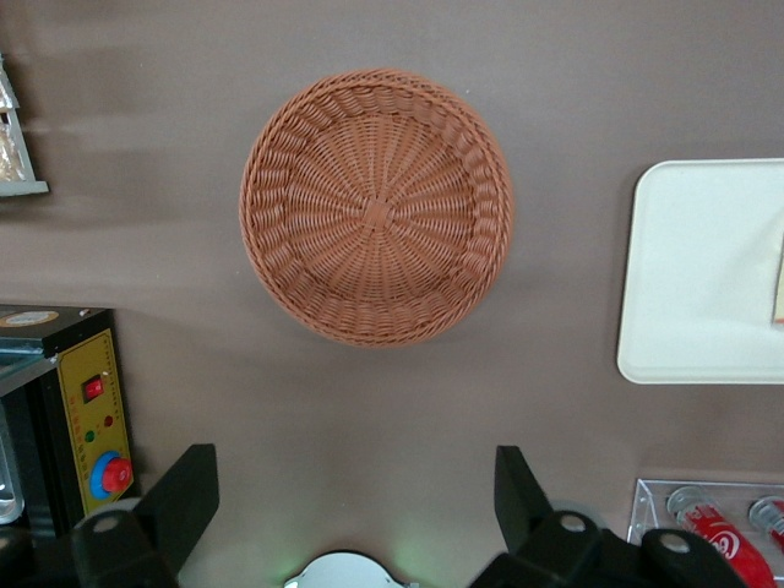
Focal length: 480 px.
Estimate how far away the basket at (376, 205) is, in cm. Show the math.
True span ≈ 28.9 cm
Edges: (376, 70), (376, 346)
Span in the image = 346 − 70 = 276 px
Distance from the camera = focal length × true span / span in the image = 480 × 28.9 / 276 = 50.3 cm
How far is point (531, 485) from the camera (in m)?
0.121
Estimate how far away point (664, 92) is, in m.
0.505
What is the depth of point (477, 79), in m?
0.513
